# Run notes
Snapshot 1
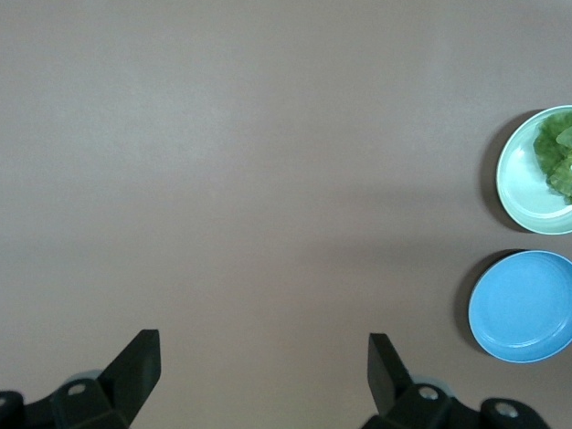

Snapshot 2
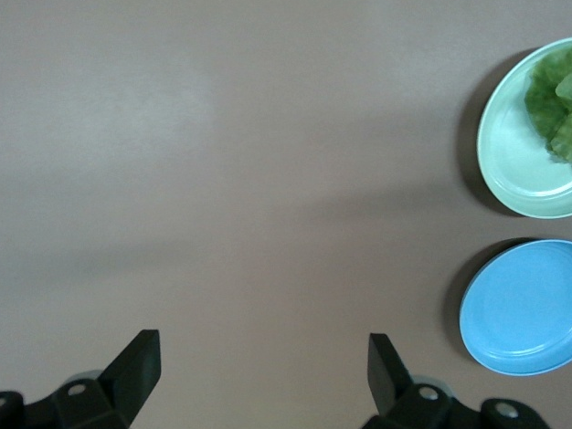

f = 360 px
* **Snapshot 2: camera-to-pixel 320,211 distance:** 43.7 centimetres
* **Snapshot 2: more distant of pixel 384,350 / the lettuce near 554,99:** The lettuce near 554,99
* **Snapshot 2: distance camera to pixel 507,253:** 42.8 centimetres
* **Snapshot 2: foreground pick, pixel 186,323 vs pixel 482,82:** Pixel 482,82
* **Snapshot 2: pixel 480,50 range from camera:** 39.5 centimetres
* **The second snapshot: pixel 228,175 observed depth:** 42.3 centimetres
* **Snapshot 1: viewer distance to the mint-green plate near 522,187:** 56.1 centimetres
